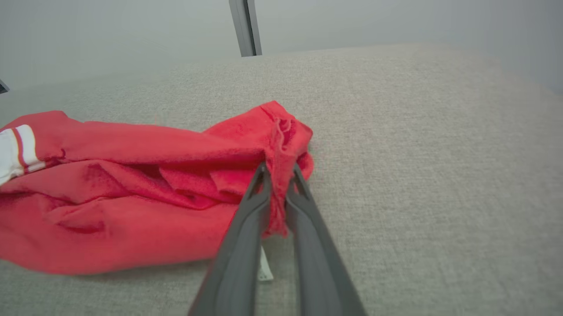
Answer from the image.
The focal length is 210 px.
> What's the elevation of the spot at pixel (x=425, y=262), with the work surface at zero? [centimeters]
It's 0.0cm up.
